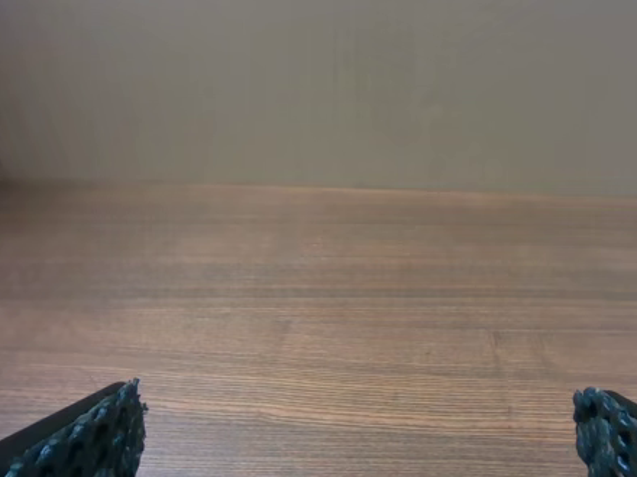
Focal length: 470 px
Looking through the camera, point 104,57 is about 0.611 m away.
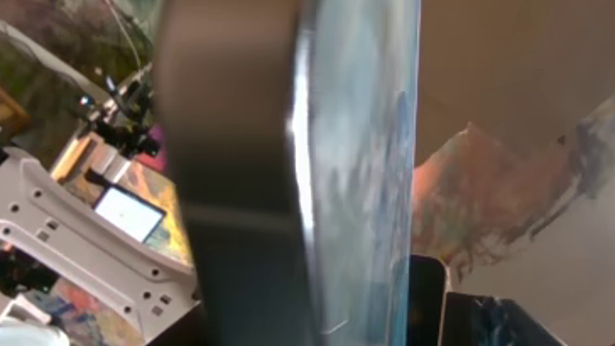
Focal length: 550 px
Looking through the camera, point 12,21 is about 2.113 m away.
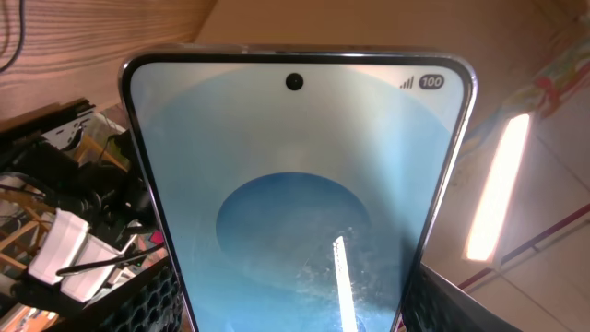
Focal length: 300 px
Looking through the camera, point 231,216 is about 0.078 m away.
